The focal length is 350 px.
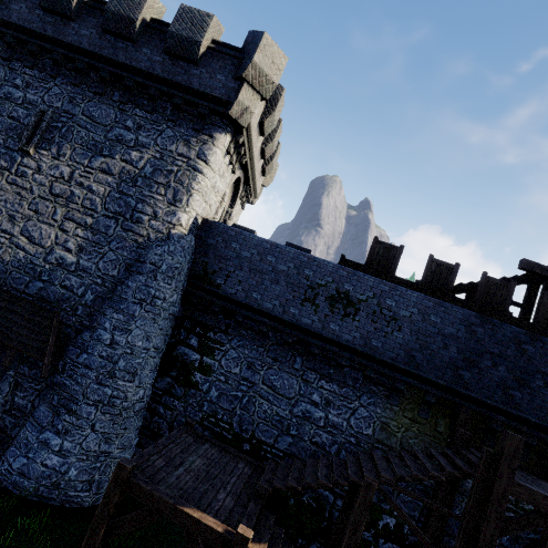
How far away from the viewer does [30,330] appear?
11.3 meters

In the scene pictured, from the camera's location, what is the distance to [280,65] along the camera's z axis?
12725mm

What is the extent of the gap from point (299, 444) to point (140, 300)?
739 cm

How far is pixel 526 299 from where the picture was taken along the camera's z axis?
14.7 meters

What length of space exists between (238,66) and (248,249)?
665 cm

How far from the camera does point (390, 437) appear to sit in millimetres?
12318

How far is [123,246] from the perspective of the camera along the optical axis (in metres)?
12.2

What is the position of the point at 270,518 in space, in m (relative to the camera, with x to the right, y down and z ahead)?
(-0.11, 6.05, 9.16)

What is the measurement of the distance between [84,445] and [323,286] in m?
9.15

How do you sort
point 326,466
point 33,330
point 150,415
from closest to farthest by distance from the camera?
point 326,466 → point 33,330 → point 150,415

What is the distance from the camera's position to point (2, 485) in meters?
10.4

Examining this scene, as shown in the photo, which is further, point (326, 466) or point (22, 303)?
point (22, 303)

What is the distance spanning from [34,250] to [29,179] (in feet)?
8.71

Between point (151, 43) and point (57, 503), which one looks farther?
point (151, 43)

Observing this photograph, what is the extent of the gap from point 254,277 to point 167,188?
14.8 ft

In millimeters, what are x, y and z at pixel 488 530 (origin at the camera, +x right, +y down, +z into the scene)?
(4787, 5724, 8462)

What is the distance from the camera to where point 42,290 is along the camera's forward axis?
12052 mm

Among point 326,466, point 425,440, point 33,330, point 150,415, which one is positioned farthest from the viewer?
point 150,415

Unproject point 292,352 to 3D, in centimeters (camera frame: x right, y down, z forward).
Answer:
(66, 284, 1319)

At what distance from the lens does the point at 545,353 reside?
38.1 feet

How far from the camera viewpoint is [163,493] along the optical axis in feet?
26.0

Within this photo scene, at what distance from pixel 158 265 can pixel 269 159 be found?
1056 centimetres
